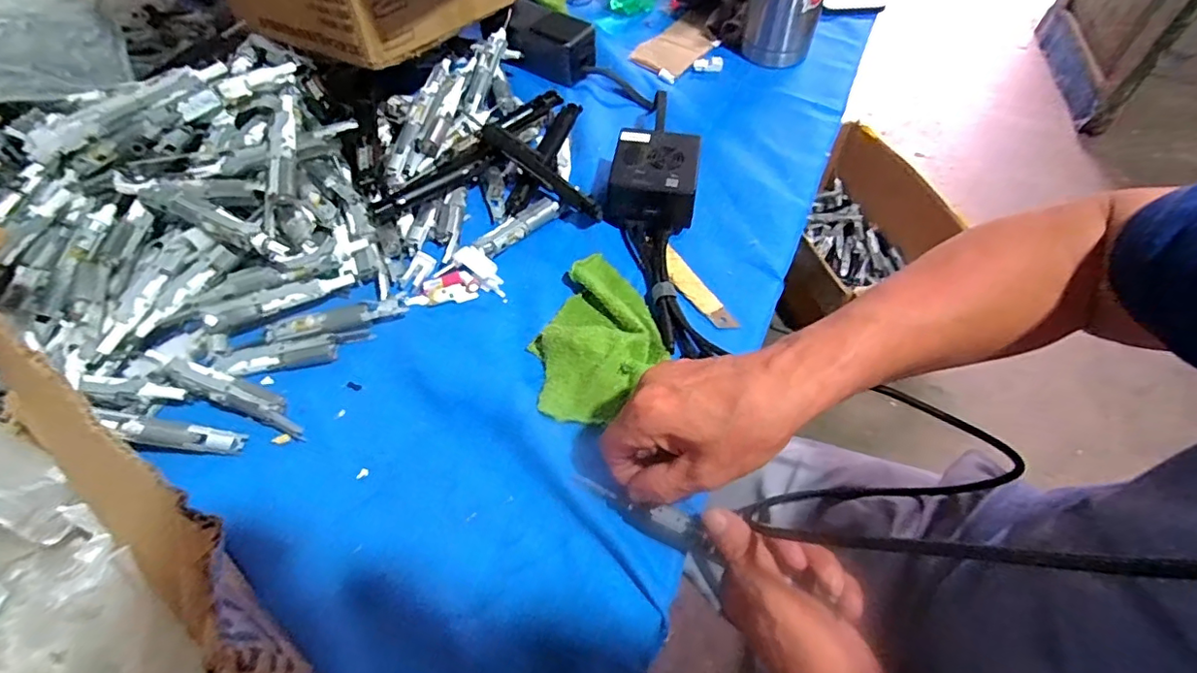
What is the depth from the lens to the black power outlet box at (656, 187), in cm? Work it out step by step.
Edges: (650, 130), (650, 232)
Actual size across the line of sight ≈ 9.0 cm
Apparent size = 232 - 130 = 102 px
Focal length ≈ 550 px
Distance = focal length · actual size / apparent size = 550 · 9.0 / 102 = 48.5 cm
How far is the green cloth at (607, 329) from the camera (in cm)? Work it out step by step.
Edges: (641, 296), (537, 409)
Actual size across the line of sight ≈ 11.5 cm
Apparent size = √((641 - 537)² + (409 - 296)²) = 154 px
Distance = focal length · actual size / apparent size = 550 · 11.5 / 154 = 41.1 cm
